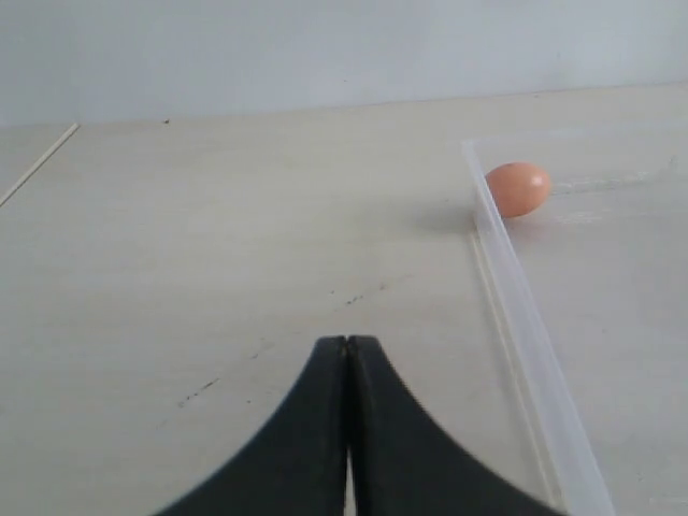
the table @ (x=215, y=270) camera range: 0.37 meters.
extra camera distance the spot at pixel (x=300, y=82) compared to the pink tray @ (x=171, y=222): Not in the image.
